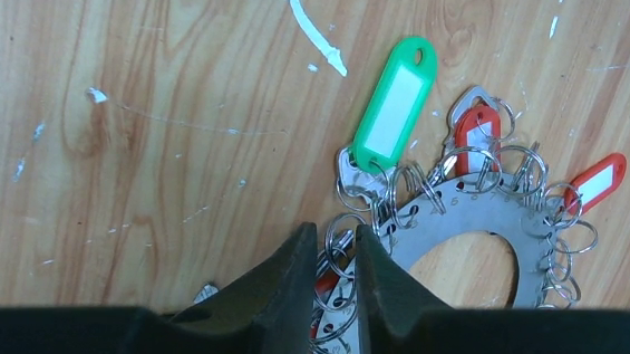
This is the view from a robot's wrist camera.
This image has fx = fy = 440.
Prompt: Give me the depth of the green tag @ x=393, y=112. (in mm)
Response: I'd say 149 millimetres.

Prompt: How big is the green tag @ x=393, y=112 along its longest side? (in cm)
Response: Estimated 4.9 centimetres.

